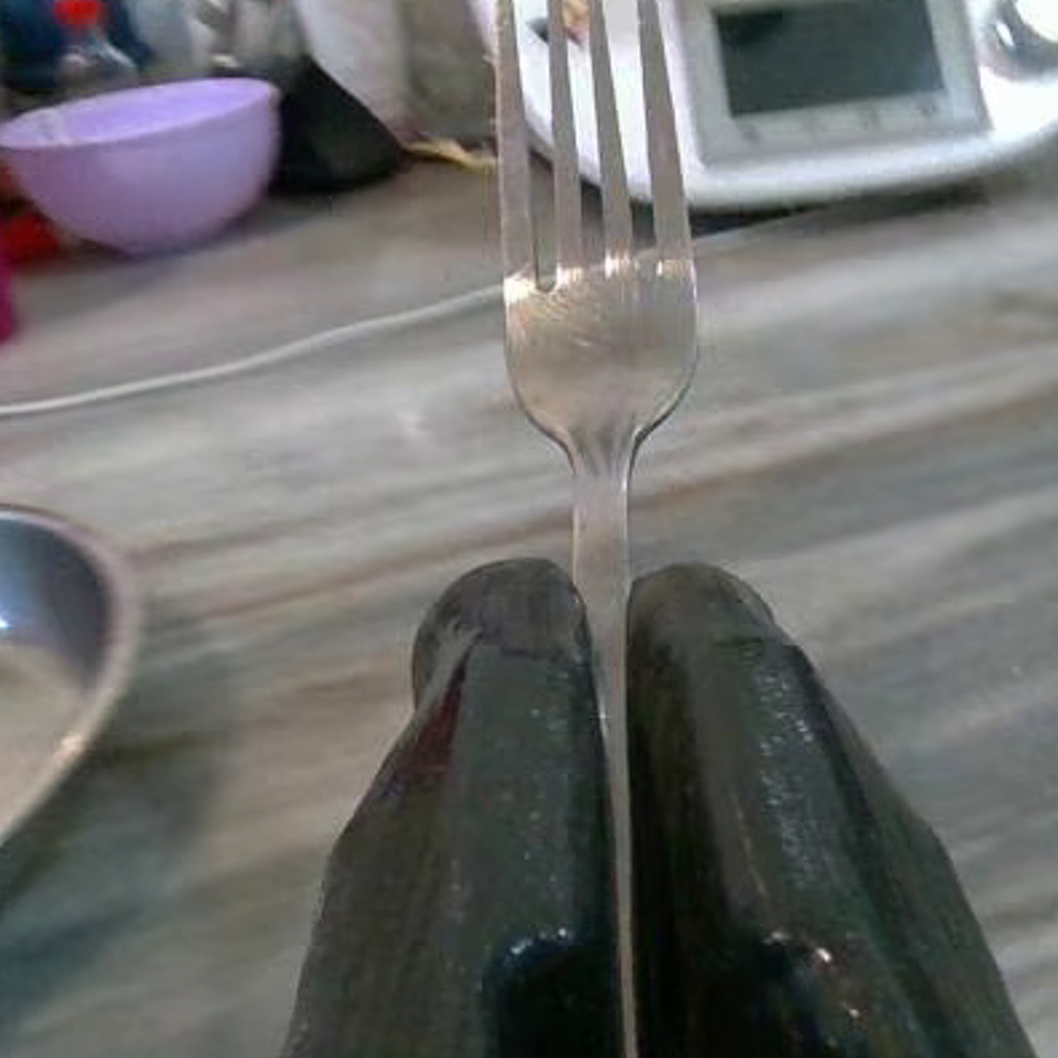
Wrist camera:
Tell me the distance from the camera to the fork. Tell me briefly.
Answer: Approximately 0.127m.
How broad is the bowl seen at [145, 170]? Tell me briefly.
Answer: I'd say 0.119m.
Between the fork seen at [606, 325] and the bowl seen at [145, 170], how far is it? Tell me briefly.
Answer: That's roughly 0.439m.
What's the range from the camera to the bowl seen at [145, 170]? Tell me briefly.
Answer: Roughly 0.497m from the viewpoint.
